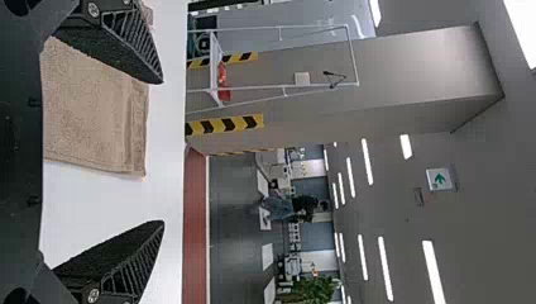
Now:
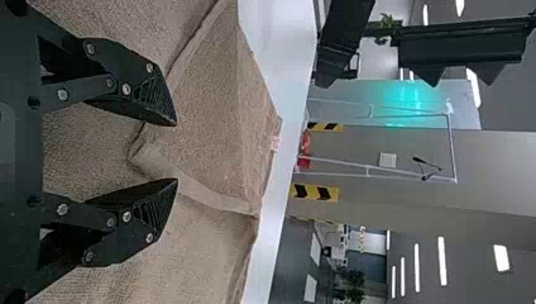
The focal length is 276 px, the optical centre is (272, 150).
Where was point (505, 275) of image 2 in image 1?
[410, 161]
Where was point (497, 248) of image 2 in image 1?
[403, 139]
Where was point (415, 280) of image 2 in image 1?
[351, 188]
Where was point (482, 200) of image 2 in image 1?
[381, 97]
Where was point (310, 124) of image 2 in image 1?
[225, 58]
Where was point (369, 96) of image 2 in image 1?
[277, 20]
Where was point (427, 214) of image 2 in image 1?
[342, 120]
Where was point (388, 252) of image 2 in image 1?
[328, 172]
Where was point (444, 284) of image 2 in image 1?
[371, 183]
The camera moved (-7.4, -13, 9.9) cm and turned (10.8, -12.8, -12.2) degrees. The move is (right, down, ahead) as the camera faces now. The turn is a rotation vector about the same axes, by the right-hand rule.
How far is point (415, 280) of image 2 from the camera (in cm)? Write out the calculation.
Same point in image 1: (351, 188)
Lens distortion: small
Corrected for the turn = (351, 188) rotated by (-10.8, 12.8, 12.2) degrees = (412, 275)
Shift in y = 275 - 280 = -5 px, too small to triangulate
Estimated depth ~ 740.0 cm
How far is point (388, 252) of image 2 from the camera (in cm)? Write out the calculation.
Same point in image 1: (328, 172)
Lens distortion: small
Corrected for the turn = (328, 172) rotated by (-10.8, 12.8, 12.2) degrees = (387, 249)
Shift in y = 249 - 252 = -3 px, too small to triangulate
Estimated depth ~ 1140.6 cm
